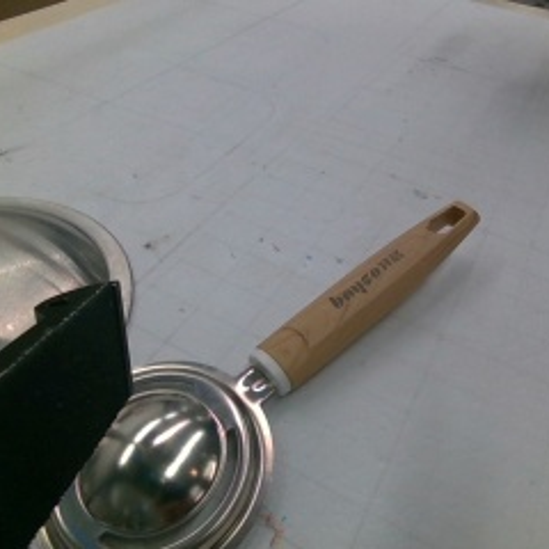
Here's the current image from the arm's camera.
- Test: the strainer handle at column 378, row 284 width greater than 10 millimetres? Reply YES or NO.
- YES
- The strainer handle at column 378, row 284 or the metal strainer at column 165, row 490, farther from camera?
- the strainer handle
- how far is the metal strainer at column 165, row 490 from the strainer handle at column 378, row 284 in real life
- 10.6 centimetres
